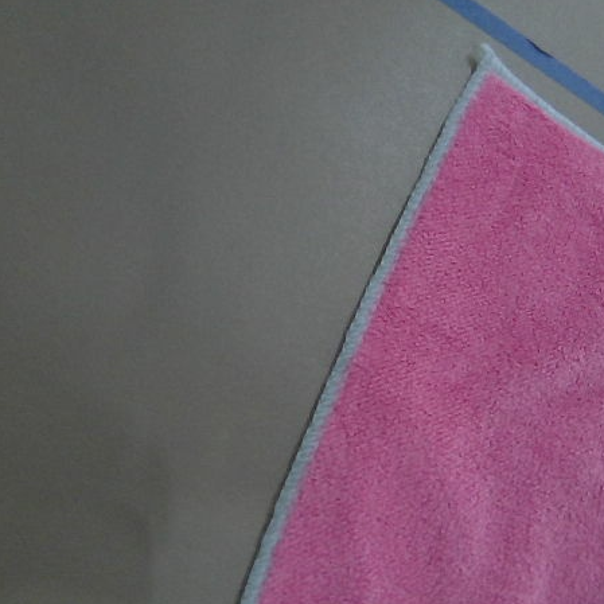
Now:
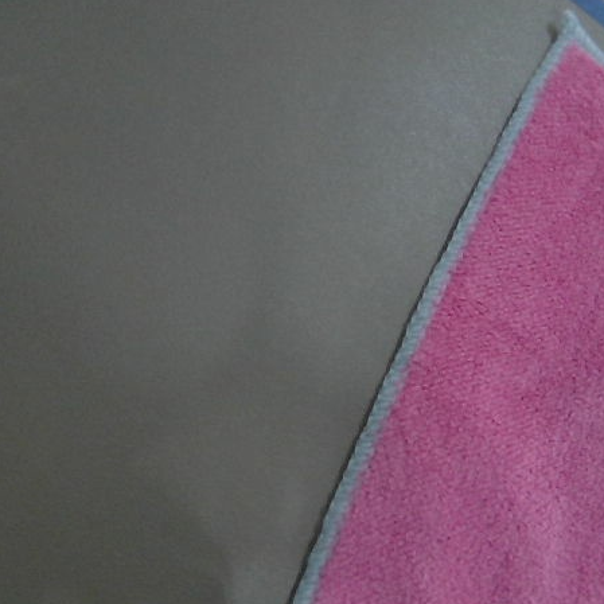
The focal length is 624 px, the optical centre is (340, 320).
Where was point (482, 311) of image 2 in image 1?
[413, 316]
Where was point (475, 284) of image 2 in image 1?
[407, 292]
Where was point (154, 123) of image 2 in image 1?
[112, 166]
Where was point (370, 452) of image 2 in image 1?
[315, 445]
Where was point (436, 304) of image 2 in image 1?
[372, 312]
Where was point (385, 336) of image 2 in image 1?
[326, 343]
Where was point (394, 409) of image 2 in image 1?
[336, 406]
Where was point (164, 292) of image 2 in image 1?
[128, 314]
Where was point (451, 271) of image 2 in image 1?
[385, 282]
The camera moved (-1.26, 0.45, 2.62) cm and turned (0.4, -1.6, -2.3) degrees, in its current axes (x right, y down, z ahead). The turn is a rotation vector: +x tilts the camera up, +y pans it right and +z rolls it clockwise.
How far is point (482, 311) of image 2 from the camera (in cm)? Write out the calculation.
In image 1: (413, 316)
Lens distortion: small
Corrected for the turn = (413, 316) rotated by (-0.4, 1.6, 2.3) degrees = (431, 324)
Shift in x = 431 − 482 = -51 px
Pixels from centre = 431 − 340 = 91 px
Depth = (focal length × move right − pixels from centre × move ahead) / shift = (624 × (-1.26) − 91 × 2.62) / (-51) = (-786.24 − 238.42) / (-51) = -1024.66 / (-51) = 20.1 cm
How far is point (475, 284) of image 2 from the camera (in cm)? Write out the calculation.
In image 1: (407, 292)
Lens distortion: small
Corrected for the turn = (407, 292) rotated by (-0.4, 1.6, 2.3) degrees = (426, 299)
Shift in x = 426 − 475 = -49 px
Pixels from centre = 426 − 340 = 86 px
Depth = (focal length × move right − pixels from centre × move ahead) / shift = (624 × (-1.26) − 86 × 2.62) / (-49) = (-786.24 − 225.32) / (-49) = -1011.56 / (-49) = 20.6 cm
